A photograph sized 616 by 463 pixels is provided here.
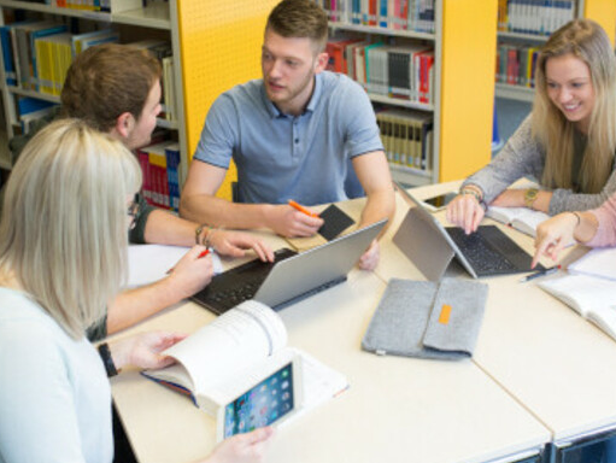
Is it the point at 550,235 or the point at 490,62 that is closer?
the point at 550,235

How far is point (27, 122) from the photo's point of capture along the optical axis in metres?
4.02

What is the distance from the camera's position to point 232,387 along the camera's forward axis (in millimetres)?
1658

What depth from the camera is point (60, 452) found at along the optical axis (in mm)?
1277

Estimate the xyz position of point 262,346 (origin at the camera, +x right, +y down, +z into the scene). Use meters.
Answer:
(-0.09, 0.22, 1.72)

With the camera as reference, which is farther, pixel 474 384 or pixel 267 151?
pixel 267 151

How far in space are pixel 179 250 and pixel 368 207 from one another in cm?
53

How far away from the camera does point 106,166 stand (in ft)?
4.25

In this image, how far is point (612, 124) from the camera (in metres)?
2.39

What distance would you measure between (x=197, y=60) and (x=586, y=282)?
181cm

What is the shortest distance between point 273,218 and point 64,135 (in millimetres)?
1033

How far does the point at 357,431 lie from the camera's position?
1.56 m

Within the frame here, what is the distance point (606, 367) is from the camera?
171 centimetres

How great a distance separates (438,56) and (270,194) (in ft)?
5.84

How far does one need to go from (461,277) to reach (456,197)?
0.43m

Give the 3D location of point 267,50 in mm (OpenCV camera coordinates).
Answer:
(-115, -510, 2500)

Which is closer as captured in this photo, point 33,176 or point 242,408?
point 33,176

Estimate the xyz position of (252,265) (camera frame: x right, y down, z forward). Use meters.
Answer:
(-0.13, 0.08, 2.14)

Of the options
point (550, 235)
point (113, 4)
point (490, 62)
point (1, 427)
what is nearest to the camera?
point (1, 427)

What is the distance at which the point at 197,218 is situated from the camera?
251 centimetres

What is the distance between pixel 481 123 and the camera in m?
4.65

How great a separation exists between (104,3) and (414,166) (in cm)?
182

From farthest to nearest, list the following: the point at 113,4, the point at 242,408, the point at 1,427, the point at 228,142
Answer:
the point at 113,4 > the point at 228,142 > the point at 242,408 > the point at 1,427
